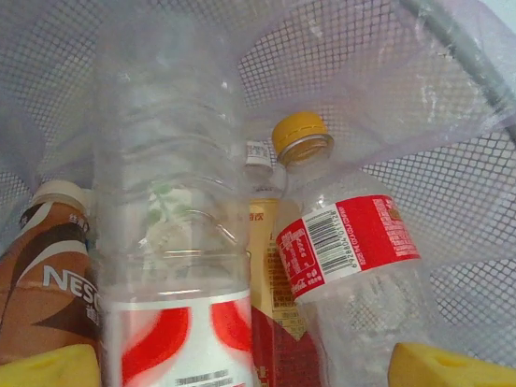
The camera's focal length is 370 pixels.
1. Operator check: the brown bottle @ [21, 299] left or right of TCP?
left
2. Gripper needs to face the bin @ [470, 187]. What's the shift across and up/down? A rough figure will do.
0.10 m right; 0.02 m up
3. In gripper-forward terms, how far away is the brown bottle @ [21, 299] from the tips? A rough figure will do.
0.05 m
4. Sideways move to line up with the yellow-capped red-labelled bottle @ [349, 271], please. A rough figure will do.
0.04 m right
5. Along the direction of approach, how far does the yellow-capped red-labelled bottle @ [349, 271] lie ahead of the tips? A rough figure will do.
0.06 m
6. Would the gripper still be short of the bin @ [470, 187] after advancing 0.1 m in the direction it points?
no
